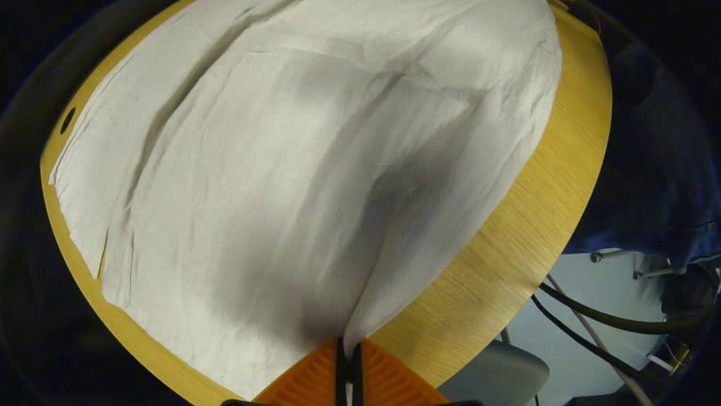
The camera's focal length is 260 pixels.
[request] Depth of pixel (228, 190) from the viewer?
[reply] Roughly 14.9 centimetres
[request] Please report the distance between the lens and pixel (156, 161).
[reply] Roughly 15.9 centimetres
[request] Is pixel (235, 363) more than 10 centimetres from where the picture was taken? Yes or no?
[reply] Yes
[request] Does pixel (230, 261) fall at a range of less than 23 centimetres from the camera? Yes or no?
[reply] Yes
[request] i need the depth for pixel (495, 266)
[reply] Roughly 13.8 centimetres
[request] Quick one: depth of pixel (392, 168)?
[reply] Roughly 14.4 centimetres
[request] How far away from the viewer does pixel (448, 78) sit?
[reply] Roughly 14.1 centimetres
